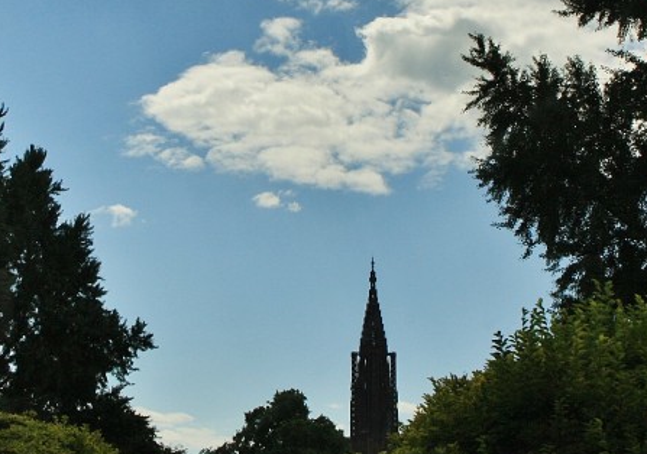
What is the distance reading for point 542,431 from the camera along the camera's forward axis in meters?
15.8

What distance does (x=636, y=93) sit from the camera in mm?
34875

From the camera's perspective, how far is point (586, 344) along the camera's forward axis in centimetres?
1714

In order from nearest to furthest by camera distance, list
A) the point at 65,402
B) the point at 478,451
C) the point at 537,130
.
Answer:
the point at 478,451 → the point at 537,130 → the point at 65,402

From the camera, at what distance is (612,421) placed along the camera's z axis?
1546 centimetres

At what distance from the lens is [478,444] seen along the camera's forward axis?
1622cm

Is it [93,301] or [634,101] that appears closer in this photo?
[634,101]

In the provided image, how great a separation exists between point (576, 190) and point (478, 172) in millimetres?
2491

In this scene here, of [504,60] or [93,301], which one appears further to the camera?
[93,301]

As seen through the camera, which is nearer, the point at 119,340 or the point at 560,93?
the point at 560,93

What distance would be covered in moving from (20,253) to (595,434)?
44.6m

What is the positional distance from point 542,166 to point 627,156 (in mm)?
2228

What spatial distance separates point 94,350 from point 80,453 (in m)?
37.3

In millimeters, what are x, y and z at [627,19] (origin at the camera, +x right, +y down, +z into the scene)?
(7543, -5178, 35221)

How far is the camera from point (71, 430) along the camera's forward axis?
2159cm

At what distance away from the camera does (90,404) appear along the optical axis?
186 feet

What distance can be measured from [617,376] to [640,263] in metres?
18.0

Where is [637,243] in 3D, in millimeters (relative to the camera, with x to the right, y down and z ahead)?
(7328, 367, 33512)

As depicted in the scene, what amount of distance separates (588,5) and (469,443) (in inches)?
852

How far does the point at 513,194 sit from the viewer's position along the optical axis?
3386cm

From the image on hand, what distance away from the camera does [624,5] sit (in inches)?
1386

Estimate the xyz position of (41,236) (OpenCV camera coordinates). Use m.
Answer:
(-12.26, 0.43, 60.39)

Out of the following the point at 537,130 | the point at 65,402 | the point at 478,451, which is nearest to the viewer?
the point at 478,451
